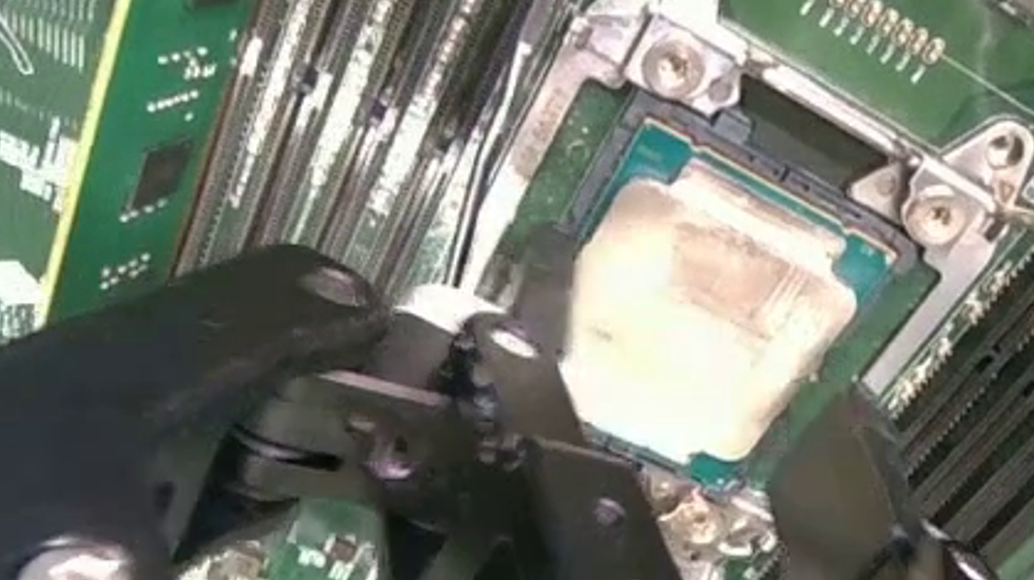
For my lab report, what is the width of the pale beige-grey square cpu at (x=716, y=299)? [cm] 4.2
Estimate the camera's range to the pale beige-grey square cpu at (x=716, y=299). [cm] 15.4
